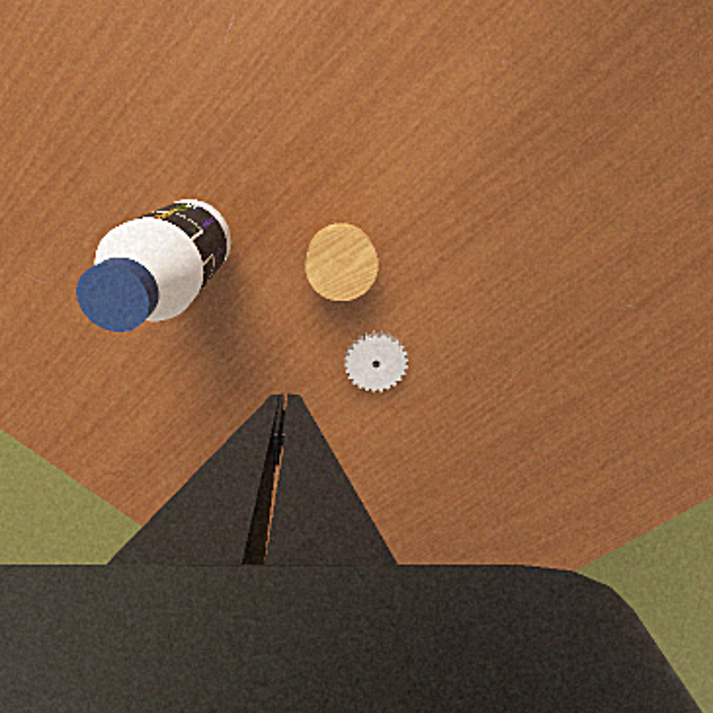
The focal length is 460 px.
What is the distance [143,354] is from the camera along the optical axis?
337 mm

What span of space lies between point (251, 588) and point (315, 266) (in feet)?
0.843

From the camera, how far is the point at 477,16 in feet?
0.865

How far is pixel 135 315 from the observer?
0.622 feet

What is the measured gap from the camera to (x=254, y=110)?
274 millimetres

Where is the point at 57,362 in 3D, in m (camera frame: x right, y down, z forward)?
(-0.231, 0.005, 0.335)

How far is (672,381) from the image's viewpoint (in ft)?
1.243

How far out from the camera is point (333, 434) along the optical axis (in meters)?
0.380

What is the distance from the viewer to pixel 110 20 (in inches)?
9.80

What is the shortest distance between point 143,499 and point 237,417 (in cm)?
12.5

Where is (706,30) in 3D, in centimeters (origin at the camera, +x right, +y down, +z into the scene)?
(19.9, -18.8, 27.6)

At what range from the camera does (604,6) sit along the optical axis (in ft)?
0.876
